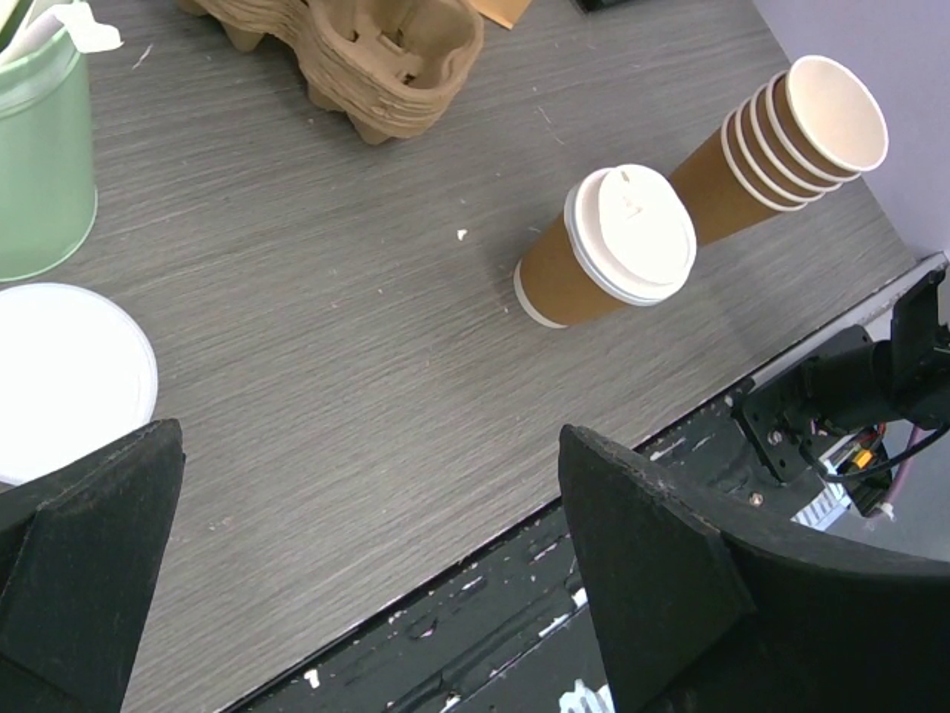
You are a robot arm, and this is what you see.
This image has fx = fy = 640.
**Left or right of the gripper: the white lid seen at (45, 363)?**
Left, judging by the image.

